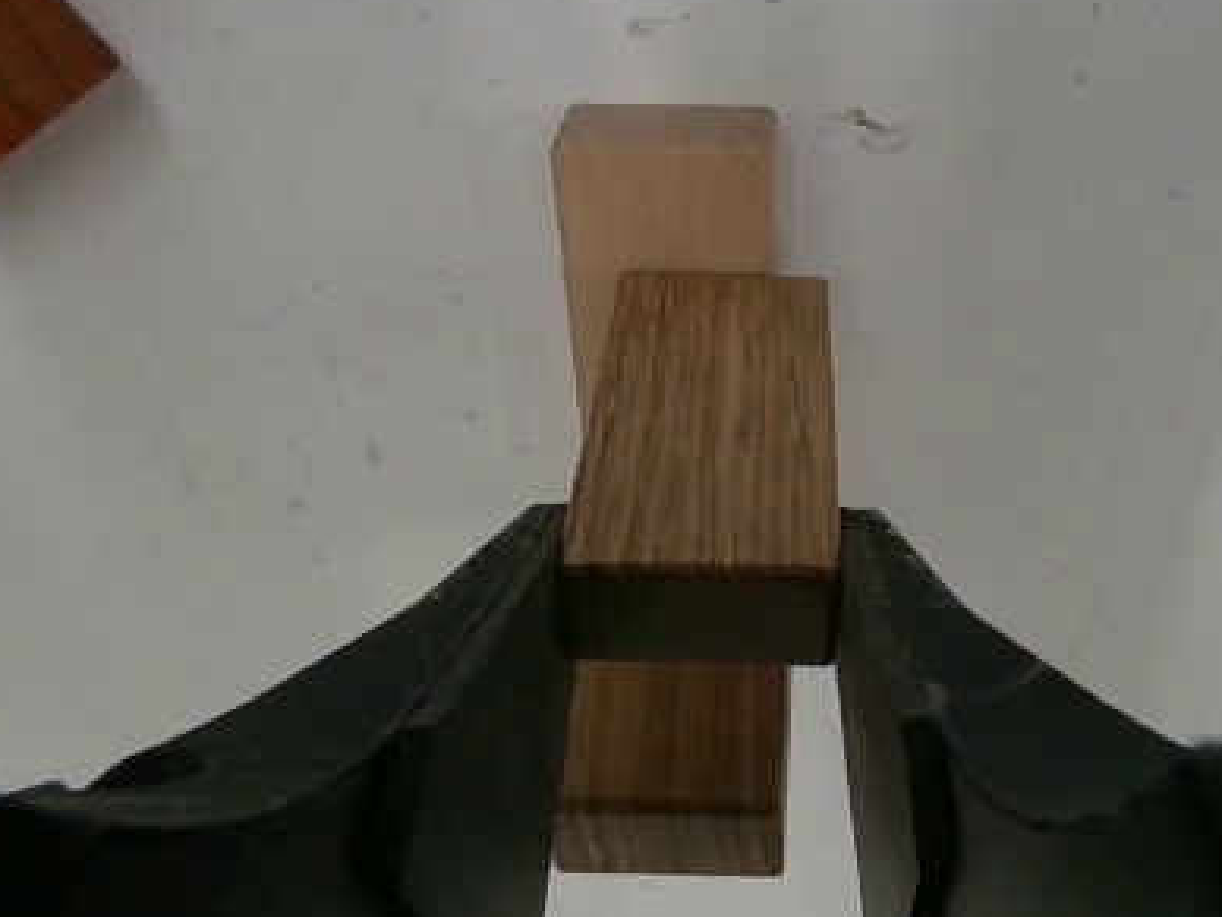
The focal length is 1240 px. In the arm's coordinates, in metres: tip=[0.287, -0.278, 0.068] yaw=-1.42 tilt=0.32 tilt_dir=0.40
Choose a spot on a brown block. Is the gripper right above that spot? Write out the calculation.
Brown block: pixel (700, 524)
Where the gripper would land: (700, 533)
Error right in the picture ~ 0.002 m
Error up in the picture ~ 0.010 m
Picture right, in the arm's axes = (cos(yaw), sin(yaw)) = (cos(-1.42), sin(-1.42)) = (0.150, -0.989)
Picture up, in the arm's axes = (-sin(yaw), cos(yaw)) = (0.989, 0.150)
Move = error right * picture right + error up * picture up = 0.002 * (0.150, -0.989) + 0.010 * (0.989, 0.150) = (0.010, 0.000) m
Goal = tip + move = (0.287, -0.278) + (0.010, 0.000) = (0.297, -0.278) m
Distance to move = sqrt(0.010**2 + 0.000**2) = 0.010 m
Lined up (within 0.02 m)? 0.010 < 0.02, so yes
